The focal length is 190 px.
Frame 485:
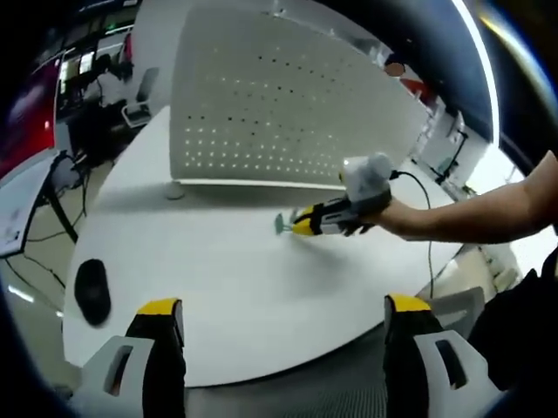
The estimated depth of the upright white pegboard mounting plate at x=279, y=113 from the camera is 32.7 centimeters.
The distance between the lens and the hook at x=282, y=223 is 35.8 centimeters.
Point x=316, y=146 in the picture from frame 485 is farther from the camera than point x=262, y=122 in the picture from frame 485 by 8.2 centimeters.
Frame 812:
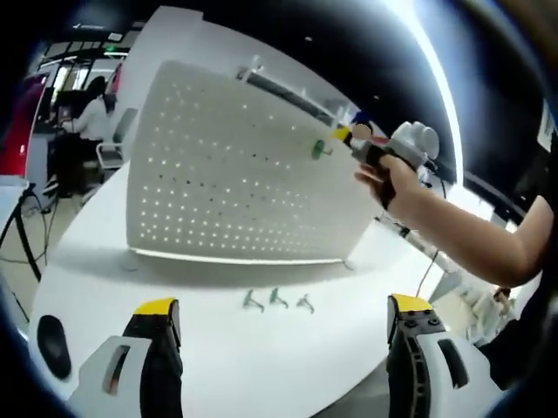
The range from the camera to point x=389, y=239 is 137.9 centimeters.
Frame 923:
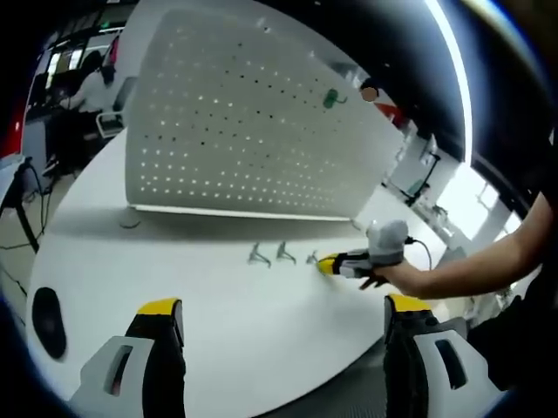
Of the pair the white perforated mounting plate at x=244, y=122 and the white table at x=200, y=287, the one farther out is the white perforated mounting plate.
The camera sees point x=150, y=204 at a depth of 30.1 centimeters.
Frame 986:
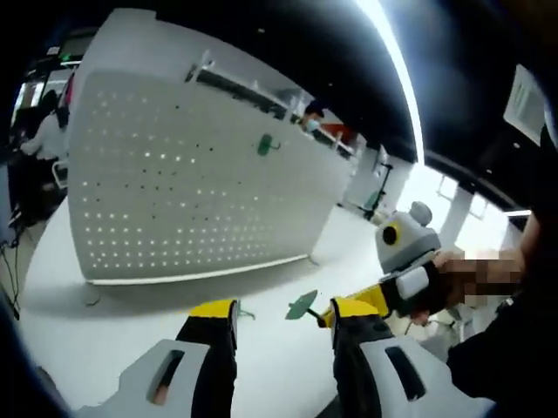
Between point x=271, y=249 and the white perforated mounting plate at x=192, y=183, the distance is 30.1 centimeters.
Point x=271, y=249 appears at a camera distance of 51.2 centimeters.
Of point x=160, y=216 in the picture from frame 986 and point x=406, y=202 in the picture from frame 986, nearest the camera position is point x=160, y=216 in the picture from frame 986.
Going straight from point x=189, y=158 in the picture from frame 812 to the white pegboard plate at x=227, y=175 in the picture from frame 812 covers 7.7 centimeters.
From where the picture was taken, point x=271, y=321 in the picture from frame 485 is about 22.4 centimeters away.
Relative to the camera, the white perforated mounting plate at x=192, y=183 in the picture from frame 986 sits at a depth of 28.2 centimeters.
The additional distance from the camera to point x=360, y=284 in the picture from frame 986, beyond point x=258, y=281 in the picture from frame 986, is 15.0 centimeters.
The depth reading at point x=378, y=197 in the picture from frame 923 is 127.2 centimeters.
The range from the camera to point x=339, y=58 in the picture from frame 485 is 26.0 centimeters.
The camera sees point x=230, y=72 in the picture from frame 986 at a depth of 214.5 centimeters.
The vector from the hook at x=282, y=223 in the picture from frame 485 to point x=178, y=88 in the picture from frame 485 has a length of 32.1 centimeters.
